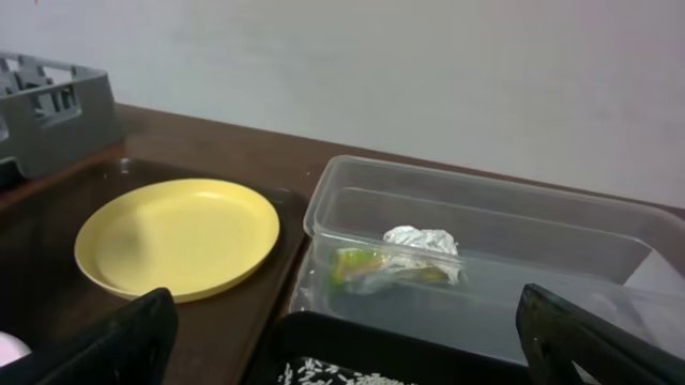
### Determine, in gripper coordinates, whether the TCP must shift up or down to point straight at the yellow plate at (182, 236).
down

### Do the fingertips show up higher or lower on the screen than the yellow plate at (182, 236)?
lower

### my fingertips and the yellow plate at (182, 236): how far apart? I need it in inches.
about 12.2 inches

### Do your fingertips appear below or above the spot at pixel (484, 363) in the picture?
above

